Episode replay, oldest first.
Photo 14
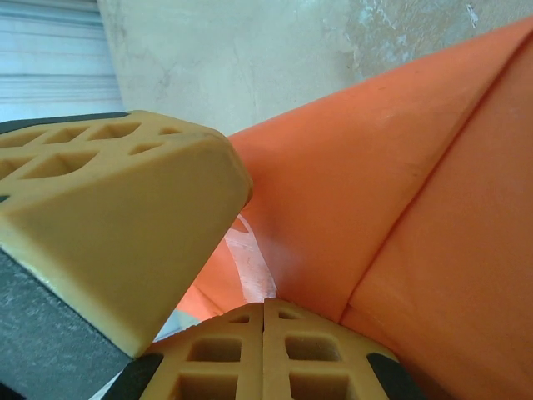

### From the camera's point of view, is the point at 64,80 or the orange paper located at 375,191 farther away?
The point at 64,80

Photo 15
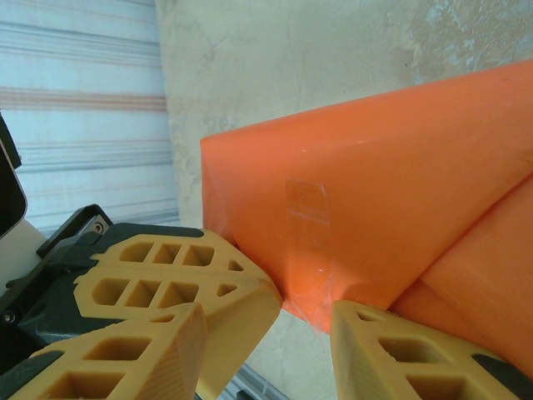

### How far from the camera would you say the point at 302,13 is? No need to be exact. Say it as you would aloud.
Twelve inches

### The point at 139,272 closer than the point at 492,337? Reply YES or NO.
NO

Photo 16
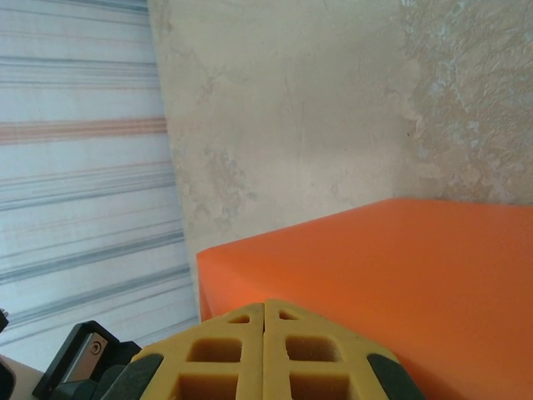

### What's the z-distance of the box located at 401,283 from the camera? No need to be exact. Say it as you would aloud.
Four inches

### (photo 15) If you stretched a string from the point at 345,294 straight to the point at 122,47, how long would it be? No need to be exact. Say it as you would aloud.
Twenty-six inches

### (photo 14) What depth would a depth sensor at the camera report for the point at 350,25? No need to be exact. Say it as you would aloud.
Nine inches

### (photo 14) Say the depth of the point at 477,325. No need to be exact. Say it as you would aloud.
Two inches

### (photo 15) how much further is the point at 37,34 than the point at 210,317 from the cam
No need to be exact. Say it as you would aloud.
Seventeen inches

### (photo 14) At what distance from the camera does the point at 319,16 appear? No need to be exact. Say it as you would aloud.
Nine inches

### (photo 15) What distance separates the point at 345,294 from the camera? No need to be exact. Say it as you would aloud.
Four inches

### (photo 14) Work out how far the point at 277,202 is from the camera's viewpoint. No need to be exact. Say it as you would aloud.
Three inches

